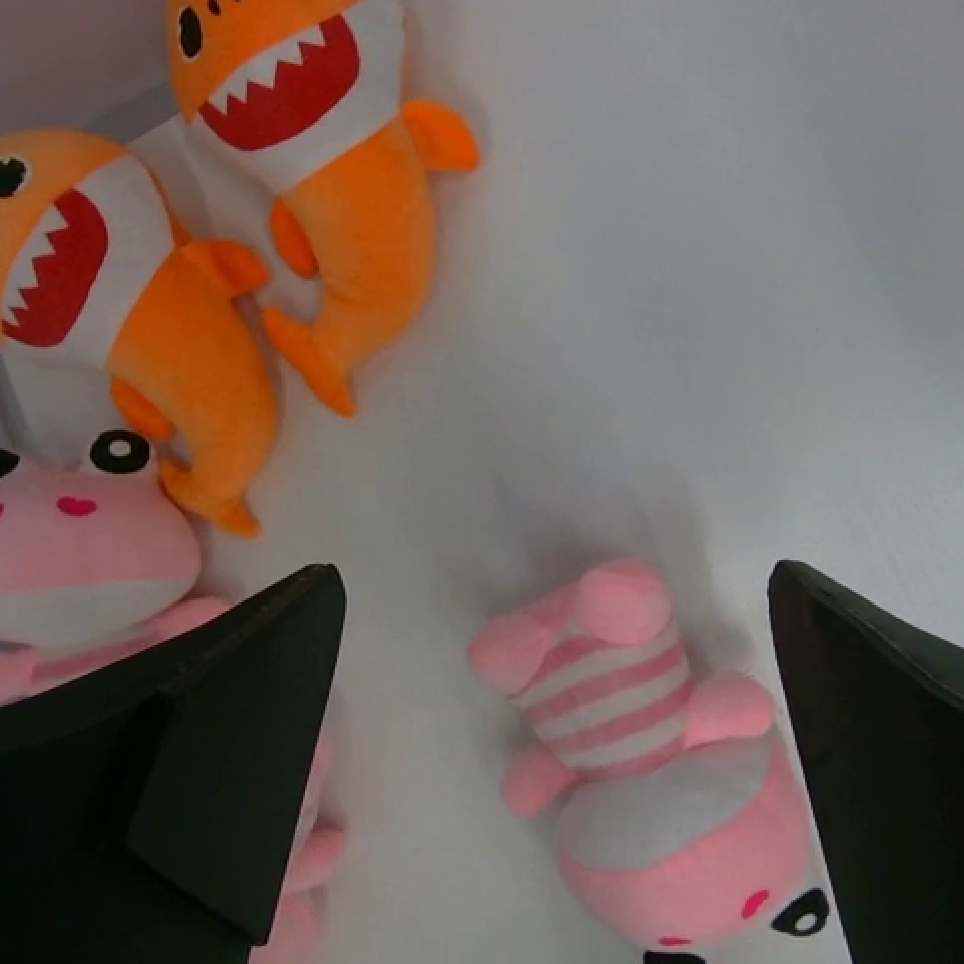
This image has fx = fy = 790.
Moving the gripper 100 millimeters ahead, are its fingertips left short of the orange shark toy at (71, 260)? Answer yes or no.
Yes.
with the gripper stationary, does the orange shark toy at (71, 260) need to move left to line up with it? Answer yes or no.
No.
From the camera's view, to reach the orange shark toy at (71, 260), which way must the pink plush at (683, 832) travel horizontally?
Left.
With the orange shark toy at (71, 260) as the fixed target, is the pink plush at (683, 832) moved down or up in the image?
Up.
